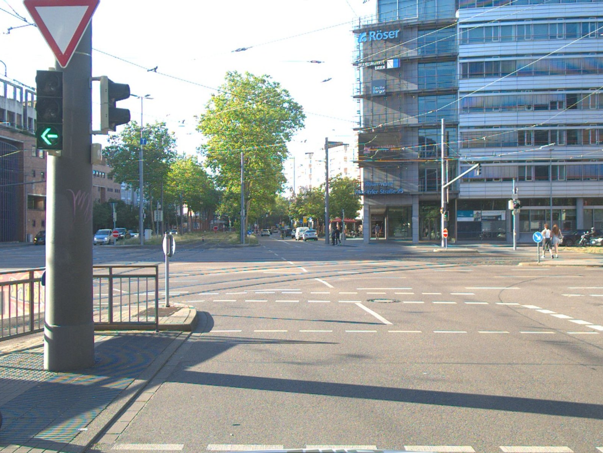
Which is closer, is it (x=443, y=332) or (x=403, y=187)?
(x=443, y=332)

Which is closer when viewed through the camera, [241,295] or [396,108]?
[241,295]

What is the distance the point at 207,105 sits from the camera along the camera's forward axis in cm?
7142

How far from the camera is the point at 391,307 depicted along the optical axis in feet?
41.1

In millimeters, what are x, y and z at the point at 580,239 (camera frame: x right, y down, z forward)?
(22579, 1003, 49200)

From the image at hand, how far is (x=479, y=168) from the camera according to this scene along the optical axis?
59556 millimetres

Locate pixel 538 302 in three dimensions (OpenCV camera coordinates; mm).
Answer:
(5223, 1597, 13388)

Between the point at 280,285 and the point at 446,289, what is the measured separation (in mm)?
4653

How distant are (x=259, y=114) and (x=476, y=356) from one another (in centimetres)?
6202

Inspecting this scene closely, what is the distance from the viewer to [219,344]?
327 inches

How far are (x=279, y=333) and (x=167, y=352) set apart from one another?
6.66 feet

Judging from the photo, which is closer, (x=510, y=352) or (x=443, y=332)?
(x=510, y=352)

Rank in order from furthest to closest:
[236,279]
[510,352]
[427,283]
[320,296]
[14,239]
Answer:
[14,239]
[236,279]
[427,283]
[320,296]
[510,352]

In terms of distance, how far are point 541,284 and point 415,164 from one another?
4580 cm

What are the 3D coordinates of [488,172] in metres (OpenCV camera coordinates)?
(18.27, -5.00, 59.49)

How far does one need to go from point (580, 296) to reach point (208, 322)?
30.6 ft

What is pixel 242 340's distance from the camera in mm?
8531

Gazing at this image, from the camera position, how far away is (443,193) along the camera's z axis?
57.9 m

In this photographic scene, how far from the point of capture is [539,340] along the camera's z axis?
8.72 m

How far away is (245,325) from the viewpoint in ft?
32.7

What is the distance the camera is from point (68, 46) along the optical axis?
6657 mm

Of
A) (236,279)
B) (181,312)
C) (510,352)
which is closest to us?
(510,352)

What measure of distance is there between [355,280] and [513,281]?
4715 mm
